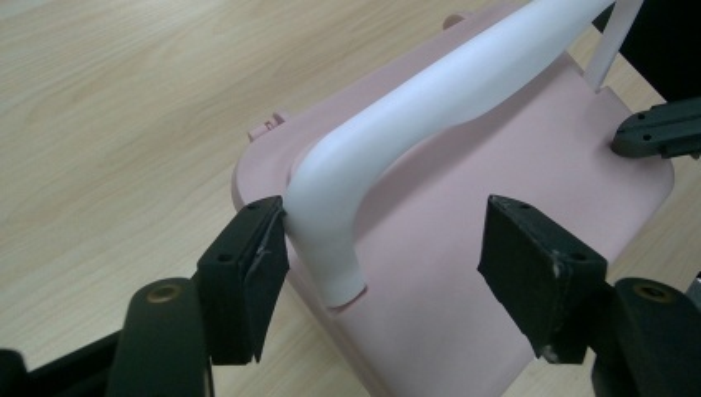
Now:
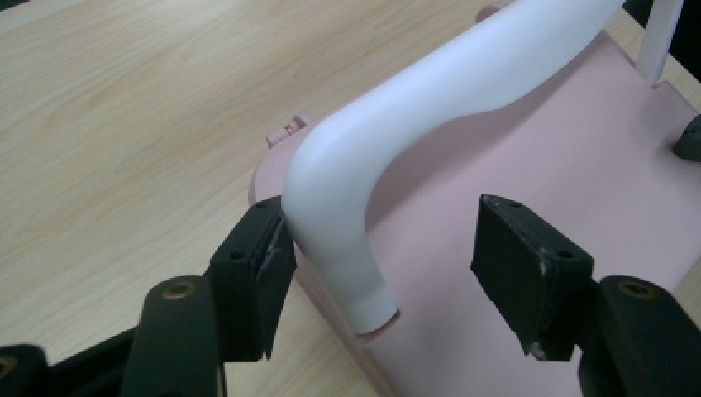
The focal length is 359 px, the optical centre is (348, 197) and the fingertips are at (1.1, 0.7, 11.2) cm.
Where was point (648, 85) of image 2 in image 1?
[592, 91]
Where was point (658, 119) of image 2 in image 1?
[598, 120]
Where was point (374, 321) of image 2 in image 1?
[347, 297]
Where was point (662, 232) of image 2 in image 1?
[598, 218]
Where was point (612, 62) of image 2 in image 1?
[566, 73]
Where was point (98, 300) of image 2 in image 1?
[83, 289]
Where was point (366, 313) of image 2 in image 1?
[337, 289]
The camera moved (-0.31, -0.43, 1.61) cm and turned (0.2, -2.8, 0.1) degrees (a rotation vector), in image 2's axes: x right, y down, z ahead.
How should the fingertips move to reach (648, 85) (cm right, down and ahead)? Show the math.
In image 1: (592, 91)
Lens distortion: small
Without the rotation = (592, 91) rotated by (-0.2, 2.8, -0.1) degrees = (618, 88)
Shift in x = 618 - 648 = -30 px
Pixels from centre = 618 - 348 = 270 px
Depth = (focal length * move right - pixels from centre * move ahead) / shift = (359 * (-0.31) - 270 * 1.61) / (-30) = (-111.29 - 434.7) / (-30) = -545.99 / (-30) = 18.2 cm
Right of the camera: about 15.4 cm
Down from the camera: about -5.8 cm
From the fingertips = (right, down, depth) - fingertips = (15.4, -5.8, 18.2) - (1.1, 0.7, 11.2) = (14.3, -6.5, 7.0) cm
Is that point where the fingertips would close? no
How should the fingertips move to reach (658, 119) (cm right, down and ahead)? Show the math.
In image 1: (598, 120)
Lens distortion: small
Without the rotation = (598, 120) rotated by (-0.2, 2.8, -0.1) degrees = (625, 118)
Shift in x = 625 - 658 = -33 px
Pixels from centre = 625 - 348 = 277 px
Depth = (focal length * move right - pixels from centre * move ahead) / shift = (359 * (-0.31) - 277 * 1.61) / (-33) = (-111.29 - 445.97) / (-33) = -557.26 / (-33) = 16.9 cm
Right of the camera: about 14.8 cm
Down from the camera: about -3.7 cm
From the fingertips = (right, down, depth) - fingertips = (14.8, -3.7, 16.9) - (1.1, 0.7, 11.2) = (13.7, -4.4, 5.7) cm
Is that point where the fingertips would close? no
